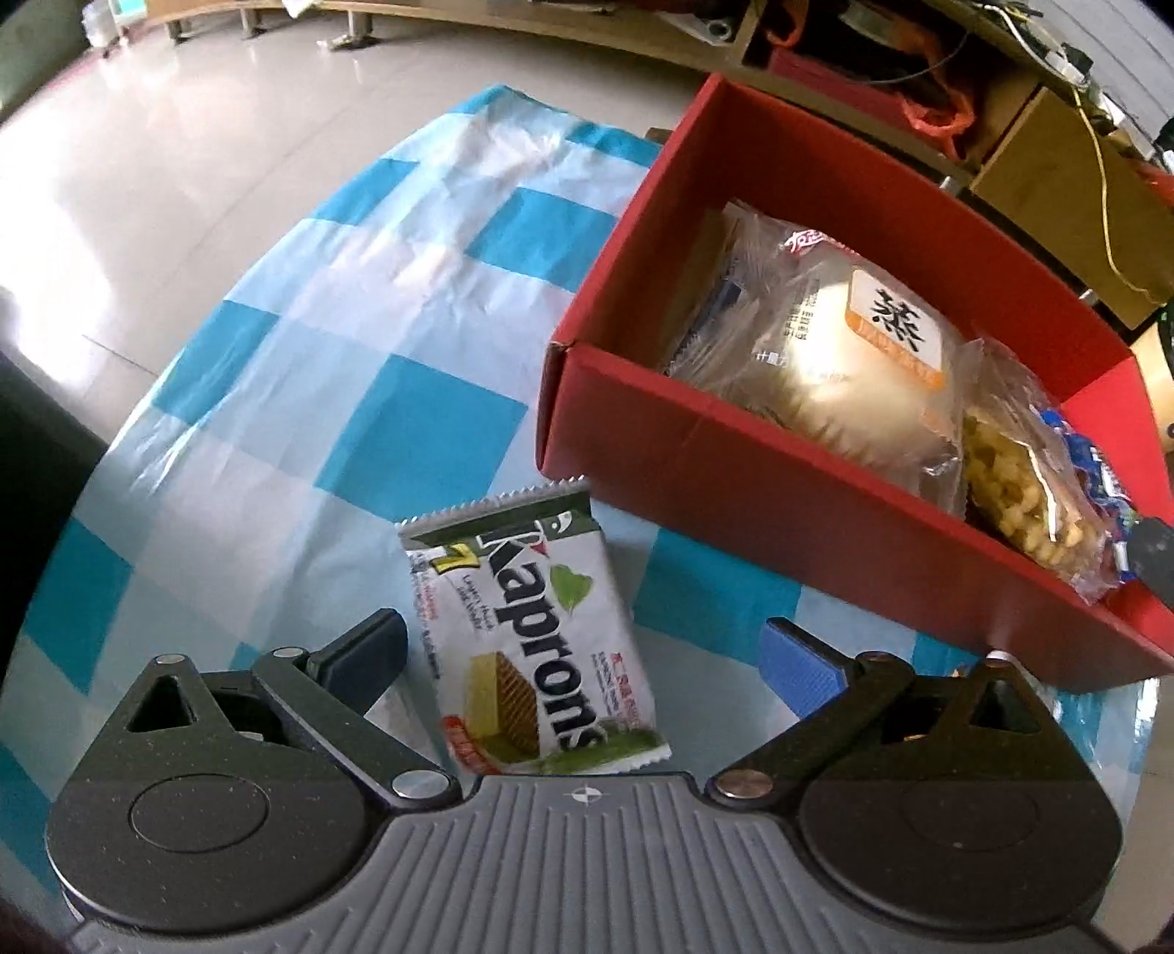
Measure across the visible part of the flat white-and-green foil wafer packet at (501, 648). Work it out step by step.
True span ≈ 5.3 cm
Edges: (430, 668), (624, 616)
Span in the image = sqrt((624 - 430)^2 + (668 - 616)^2) = 201 px
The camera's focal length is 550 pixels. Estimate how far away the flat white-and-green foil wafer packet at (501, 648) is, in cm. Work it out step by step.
Depth = focal length * true span / span in the image = 550 * 5.3 / 201 = 14.5 cm
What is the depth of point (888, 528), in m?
0.125
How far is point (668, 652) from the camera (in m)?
0.164
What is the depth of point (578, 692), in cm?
13.4
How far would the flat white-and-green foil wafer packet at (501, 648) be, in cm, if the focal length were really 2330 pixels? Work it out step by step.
Depth = focal length * true span / span in the image = 2330 * 5.3 / 201 = 61.4 cm
